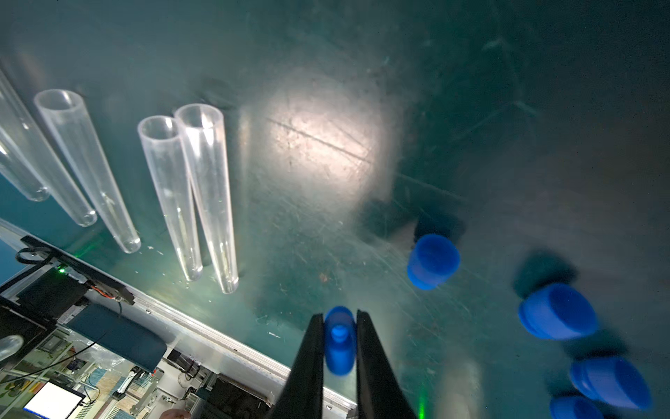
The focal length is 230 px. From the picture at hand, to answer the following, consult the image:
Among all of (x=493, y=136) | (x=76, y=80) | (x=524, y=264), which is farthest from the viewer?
(x=76, y=80)

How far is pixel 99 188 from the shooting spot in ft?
0.508

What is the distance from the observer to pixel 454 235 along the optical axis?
0.090 meters

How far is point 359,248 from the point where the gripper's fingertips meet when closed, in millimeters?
34

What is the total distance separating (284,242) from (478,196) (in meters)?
0.099

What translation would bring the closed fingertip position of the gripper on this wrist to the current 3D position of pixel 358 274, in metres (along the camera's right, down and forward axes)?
(0.008, -0.011, 0.035)

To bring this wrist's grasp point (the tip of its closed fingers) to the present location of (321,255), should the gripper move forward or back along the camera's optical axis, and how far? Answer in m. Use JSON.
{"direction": "forward", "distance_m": 0.036}

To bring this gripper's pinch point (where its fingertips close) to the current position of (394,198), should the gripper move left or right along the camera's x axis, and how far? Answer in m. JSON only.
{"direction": "right", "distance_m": 0.017}

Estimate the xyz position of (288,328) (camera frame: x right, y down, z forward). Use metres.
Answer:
(-0.047, 0.122, 0.233)

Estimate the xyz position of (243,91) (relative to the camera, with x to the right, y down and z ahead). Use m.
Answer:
(-0.032, -0.034, 0.082)

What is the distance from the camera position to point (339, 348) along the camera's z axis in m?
0.080

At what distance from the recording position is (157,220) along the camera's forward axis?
17.5cm

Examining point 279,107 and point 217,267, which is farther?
point 217,267

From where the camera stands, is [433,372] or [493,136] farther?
[433,372]

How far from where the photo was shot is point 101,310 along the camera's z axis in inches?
23.60

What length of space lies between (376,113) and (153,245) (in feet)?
0.773

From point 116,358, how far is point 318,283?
0.770m

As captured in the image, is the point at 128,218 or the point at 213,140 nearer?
the point at 213,140

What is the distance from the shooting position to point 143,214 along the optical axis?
0.582 ft

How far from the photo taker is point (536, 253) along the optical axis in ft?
0.271

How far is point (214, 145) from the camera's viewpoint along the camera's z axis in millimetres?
96

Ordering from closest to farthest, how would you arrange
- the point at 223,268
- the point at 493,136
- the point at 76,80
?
the point at 493,136
the point at 76,80
the point at 223,268

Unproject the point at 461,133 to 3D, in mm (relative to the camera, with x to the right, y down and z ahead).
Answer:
(35, -16, 66)

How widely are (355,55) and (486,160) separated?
0.047 metres

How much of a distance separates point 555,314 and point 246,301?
22.6 centimetres

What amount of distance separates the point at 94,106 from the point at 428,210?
0.531 feet

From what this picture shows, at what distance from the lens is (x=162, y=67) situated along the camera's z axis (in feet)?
0.285
